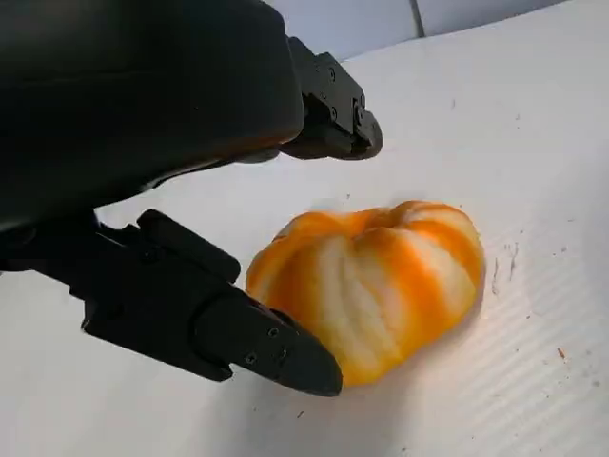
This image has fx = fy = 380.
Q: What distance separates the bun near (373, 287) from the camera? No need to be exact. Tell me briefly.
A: It's about 6 inches away.
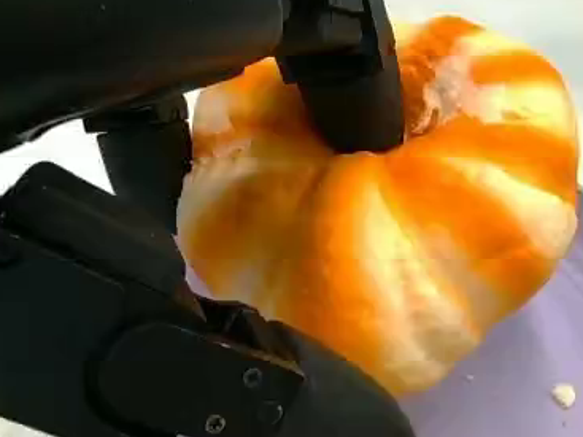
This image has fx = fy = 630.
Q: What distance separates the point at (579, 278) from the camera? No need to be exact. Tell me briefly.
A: It's about 9 inches away.
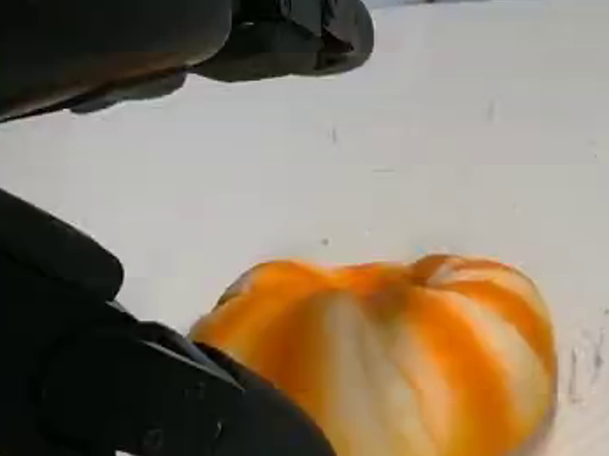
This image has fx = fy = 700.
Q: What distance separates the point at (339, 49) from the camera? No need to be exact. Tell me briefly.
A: It's about 6 inches away.
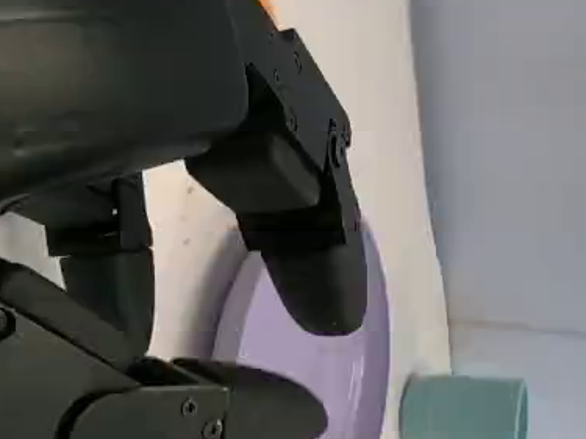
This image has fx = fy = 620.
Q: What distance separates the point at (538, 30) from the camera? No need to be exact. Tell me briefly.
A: It's about 20 inches away.
